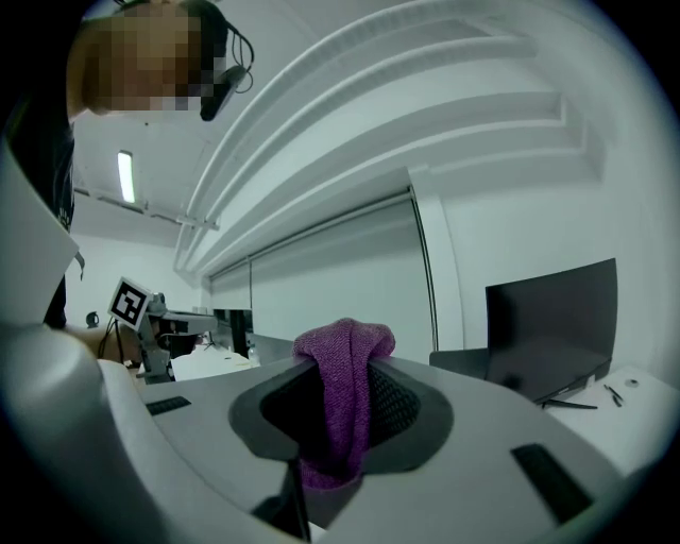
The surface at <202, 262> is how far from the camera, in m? 2.279 m.
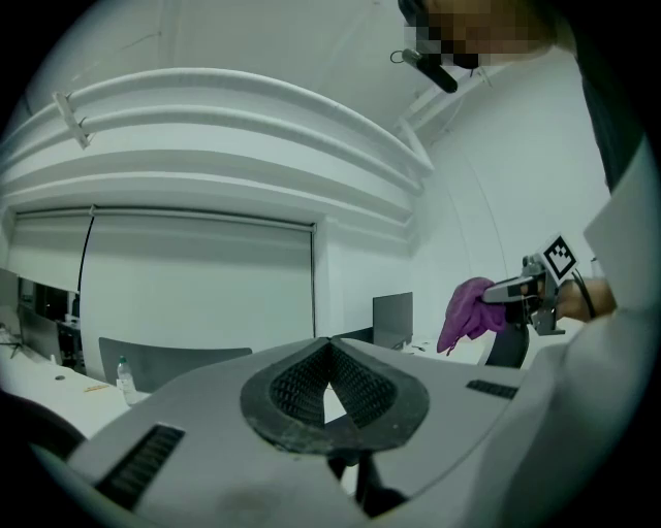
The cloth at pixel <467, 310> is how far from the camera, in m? 0.237 m.
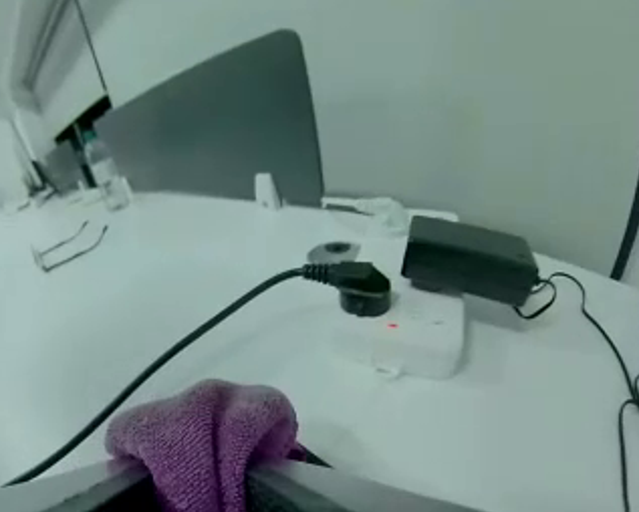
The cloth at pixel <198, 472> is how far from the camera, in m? 0.073 m.
